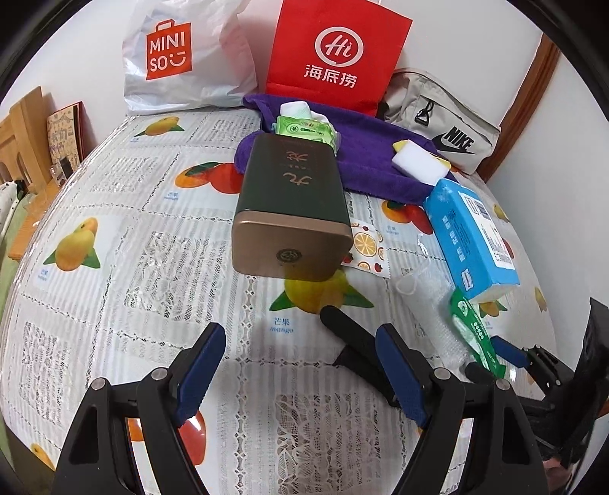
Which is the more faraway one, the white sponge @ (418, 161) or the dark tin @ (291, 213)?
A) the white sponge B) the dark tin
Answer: A
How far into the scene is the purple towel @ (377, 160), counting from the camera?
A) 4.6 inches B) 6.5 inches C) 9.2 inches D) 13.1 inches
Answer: D
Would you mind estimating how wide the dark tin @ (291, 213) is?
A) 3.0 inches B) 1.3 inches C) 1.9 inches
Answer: A
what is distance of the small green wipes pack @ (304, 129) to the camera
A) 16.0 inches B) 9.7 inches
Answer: B
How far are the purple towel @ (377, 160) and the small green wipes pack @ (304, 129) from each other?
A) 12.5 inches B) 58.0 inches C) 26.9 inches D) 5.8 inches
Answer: D
